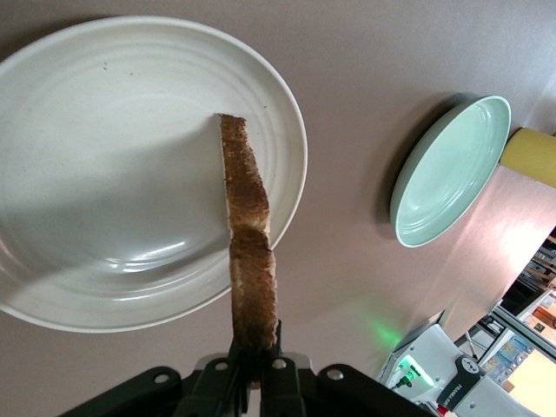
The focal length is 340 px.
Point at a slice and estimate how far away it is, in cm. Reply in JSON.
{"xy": [248, 253], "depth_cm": 12.0}
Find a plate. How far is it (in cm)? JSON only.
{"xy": [104, 191], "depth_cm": 18.8}
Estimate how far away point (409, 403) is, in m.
0.095
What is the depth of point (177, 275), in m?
0.252
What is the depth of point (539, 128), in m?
0.556
